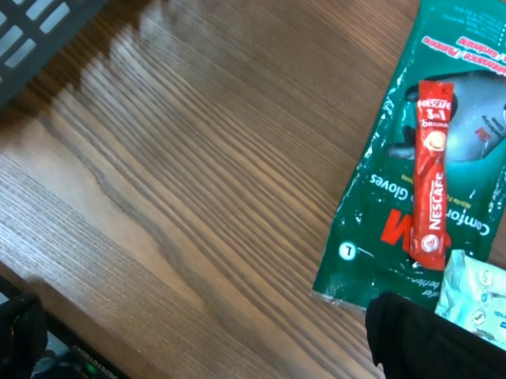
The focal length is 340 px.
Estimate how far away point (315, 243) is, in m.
0.298
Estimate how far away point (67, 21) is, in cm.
26.6
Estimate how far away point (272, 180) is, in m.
0.300
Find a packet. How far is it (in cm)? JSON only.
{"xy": [477, 45], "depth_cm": 28.6}
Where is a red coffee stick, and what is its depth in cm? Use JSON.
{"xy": [434, 104], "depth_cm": 28.2}
